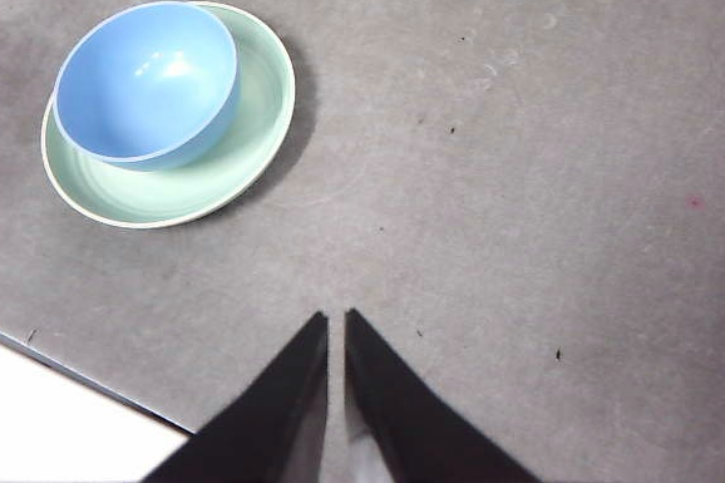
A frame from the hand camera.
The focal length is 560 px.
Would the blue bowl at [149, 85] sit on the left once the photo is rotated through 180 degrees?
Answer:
no
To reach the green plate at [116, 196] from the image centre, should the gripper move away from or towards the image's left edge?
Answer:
towards
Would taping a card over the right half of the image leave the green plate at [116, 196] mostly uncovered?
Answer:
yes
